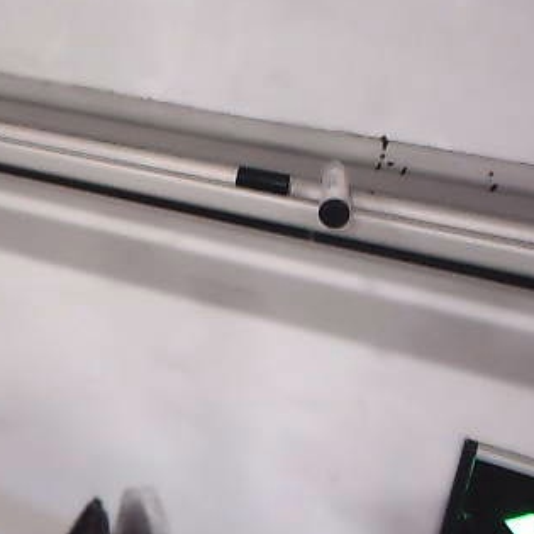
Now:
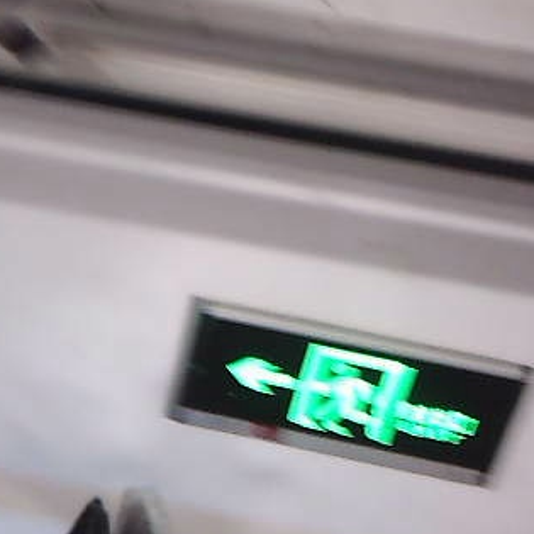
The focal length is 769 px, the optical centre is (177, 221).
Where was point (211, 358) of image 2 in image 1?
[484, 507]
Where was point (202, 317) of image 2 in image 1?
[474, 461]
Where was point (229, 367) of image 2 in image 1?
[508, 521]
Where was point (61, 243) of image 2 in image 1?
[328, 370]
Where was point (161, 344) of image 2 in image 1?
[429, 486]
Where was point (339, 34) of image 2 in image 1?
out of view
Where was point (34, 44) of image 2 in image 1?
[341, 215]
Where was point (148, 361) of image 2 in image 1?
[414, 502]
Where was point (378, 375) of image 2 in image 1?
out of view
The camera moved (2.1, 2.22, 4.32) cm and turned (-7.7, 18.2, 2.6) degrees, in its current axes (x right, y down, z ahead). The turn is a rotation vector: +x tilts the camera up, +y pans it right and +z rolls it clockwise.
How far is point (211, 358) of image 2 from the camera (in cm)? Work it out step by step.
In image 1: (484, 507)
Lens distortion: small
With the camera's turn undone = (484, 507) rotated by (7.7, -18.2, -2.6) degrees = (227, 371)
Shift in x = 227 - 211 = 16 px
Pixels from centre = 227 - 177 = 50 px
Depth = (focal length * move right - pixels from centre * move ahead) / shift = (769 * 2.1 - 50 * 4.32) / 16 = (1614.9 - 216) / 16 = 1398.9 / 16 = 87.4 cm
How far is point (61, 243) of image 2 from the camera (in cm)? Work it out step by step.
In image 1: (328, 370)
Lens distortion: small
With the camera's turn undone = (328, 370) rotated by (7.7, -18.2, -2.6) degrees = (85, 262)
Shift in x = 85 - 61 = 24 px
Pixels from centre = 85 - 177 = -92 px
Depth = (focal length * move right - pixels from centre * move ahead) / shift = (769 * 2.1 - (-92) * 4.32) / 24 = (1614.9 - (-397.44)) / 24 = 2012.34 / 24 = 83.8 cm
